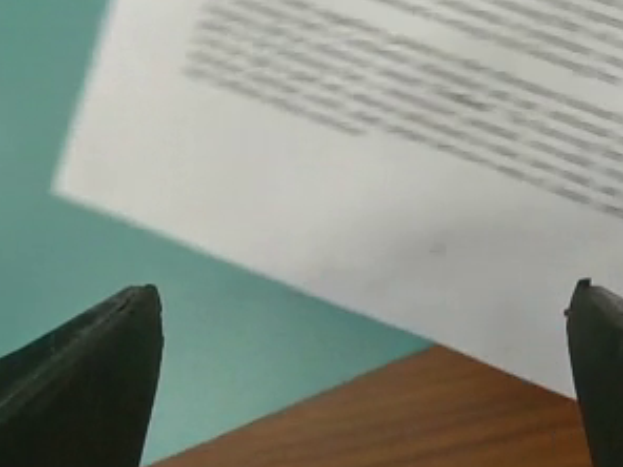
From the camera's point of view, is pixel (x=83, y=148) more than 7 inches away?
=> Yes
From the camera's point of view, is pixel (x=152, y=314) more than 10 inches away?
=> No
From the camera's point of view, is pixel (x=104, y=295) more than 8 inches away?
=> Yes
